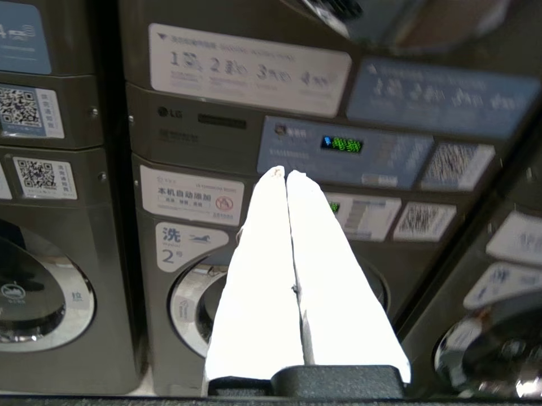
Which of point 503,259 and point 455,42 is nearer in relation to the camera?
point 455,42

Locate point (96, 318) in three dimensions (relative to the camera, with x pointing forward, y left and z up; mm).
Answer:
(985, 485, -322)

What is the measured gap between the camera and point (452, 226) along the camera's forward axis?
31.07 inches

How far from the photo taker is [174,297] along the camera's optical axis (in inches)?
35.73

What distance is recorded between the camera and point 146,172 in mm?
683

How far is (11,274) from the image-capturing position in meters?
0.861

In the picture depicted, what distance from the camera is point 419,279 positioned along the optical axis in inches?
35.55

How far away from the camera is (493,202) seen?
0.774 meters

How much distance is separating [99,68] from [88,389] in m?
1.097

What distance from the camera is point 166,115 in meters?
0.601

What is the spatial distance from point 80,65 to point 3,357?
39.69 inches

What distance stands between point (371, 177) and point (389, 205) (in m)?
0.085

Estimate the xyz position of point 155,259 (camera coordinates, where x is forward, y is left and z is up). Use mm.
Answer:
(829, 268, -129)

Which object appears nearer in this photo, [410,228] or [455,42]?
[455,42]

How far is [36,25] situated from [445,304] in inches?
40.12

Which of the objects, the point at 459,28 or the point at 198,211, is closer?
the point at 459,28

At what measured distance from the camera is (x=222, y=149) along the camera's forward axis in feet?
2.096

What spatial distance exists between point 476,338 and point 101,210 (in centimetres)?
98.5

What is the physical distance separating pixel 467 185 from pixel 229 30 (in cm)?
51.8

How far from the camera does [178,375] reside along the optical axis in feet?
3.782

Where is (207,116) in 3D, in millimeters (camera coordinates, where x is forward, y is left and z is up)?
(599, 106, 142)

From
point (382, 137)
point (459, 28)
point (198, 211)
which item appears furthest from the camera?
point (198, 211)

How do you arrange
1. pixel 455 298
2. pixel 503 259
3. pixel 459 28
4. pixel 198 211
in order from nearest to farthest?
pixel 459 28 → pixel 198 211 → pixel 503 259 → pixel 455 298
